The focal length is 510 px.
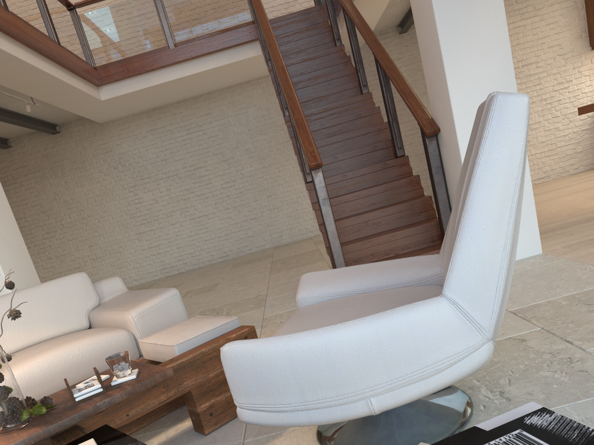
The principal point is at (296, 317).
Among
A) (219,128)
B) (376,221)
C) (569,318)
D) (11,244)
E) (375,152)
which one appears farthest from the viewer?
(219,128)

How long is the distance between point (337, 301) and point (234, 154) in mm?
7574

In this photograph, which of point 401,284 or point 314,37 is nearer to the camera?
point 401,284

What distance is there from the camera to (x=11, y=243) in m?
3.76

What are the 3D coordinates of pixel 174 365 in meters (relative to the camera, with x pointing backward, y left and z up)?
(-2.07, 0.50, -0.20)

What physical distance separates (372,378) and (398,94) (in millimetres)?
3681

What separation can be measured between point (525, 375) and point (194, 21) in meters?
7.24

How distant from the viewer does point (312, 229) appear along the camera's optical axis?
367 inches

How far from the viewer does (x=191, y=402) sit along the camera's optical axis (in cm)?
216

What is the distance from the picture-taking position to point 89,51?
722 cm

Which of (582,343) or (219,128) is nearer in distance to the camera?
(582,343)

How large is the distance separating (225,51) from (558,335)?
267 inches

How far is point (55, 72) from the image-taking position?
592 centimetres

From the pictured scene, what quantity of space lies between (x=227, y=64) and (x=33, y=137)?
390 centimetres

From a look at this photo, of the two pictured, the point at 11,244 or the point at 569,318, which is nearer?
the point at 569,318

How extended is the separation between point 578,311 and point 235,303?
321 cm

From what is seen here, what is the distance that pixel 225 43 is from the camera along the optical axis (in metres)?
7.17

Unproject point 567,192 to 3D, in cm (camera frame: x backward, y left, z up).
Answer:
(-610, -326, 150)

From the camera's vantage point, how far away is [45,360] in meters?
2.63

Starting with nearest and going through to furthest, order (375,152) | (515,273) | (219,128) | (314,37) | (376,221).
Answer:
(515,273) → (376,221) → (375,152) → (314,37) → (219,128)

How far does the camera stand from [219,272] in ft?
25.7

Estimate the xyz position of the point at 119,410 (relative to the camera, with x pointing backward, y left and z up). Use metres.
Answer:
(-1.93, 0.68, -0.36)

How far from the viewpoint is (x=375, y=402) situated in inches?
53.9
